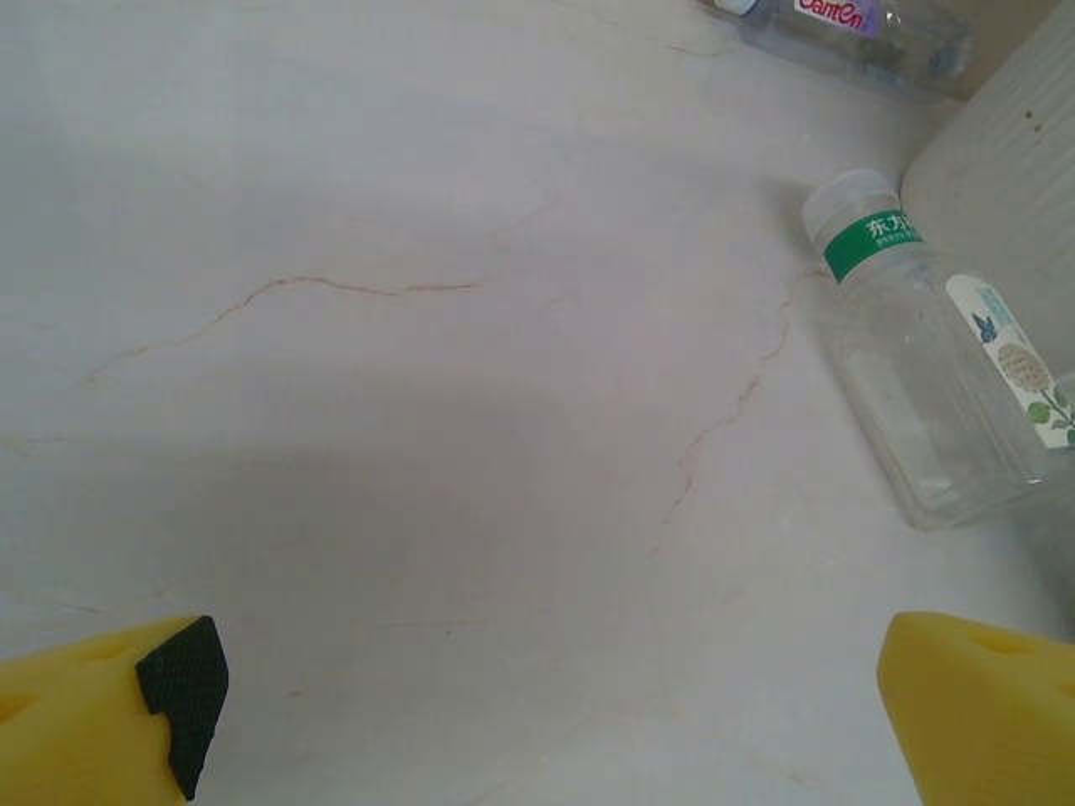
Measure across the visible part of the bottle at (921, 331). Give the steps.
Actual size ≈ 15.5 cm
Endpoints: (841, 179), (1012, 504)
Apparent size = √((1012 - 841)² + (504 - 179)²) = 367 px
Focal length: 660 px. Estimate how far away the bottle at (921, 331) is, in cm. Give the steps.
Depth = focal length · actual size / apparent size = 660 · 15.5 / 367 = 27.9 cm
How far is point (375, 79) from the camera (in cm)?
28.6
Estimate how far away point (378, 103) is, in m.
0.28
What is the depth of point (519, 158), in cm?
29.4
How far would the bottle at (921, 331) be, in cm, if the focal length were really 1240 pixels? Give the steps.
Depth = focal length · actual size / apparent size = 1240 · 15.5 / 367 = 52.4 cm
